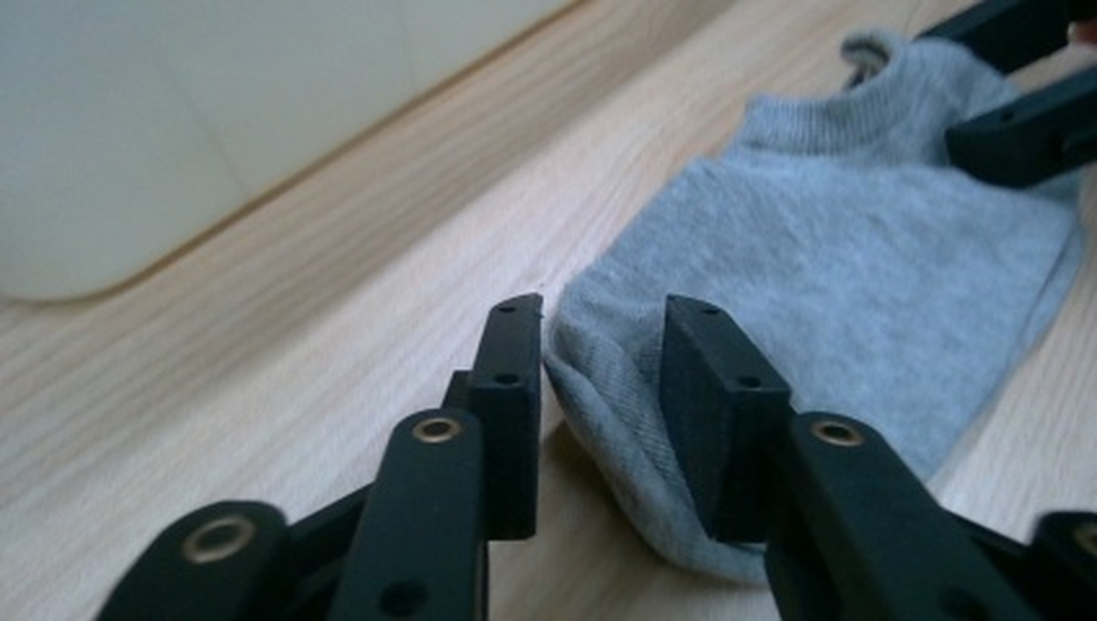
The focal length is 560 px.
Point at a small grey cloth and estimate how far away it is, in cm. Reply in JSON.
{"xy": [888, 267], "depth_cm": 11.7}
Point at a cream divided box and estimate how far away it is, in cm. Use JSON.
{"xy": [177, 102], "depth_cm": 11.7}
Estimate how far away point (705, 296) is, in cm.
11.1
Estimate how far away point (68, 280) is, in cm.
12.6
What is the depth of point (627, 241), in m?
0.116
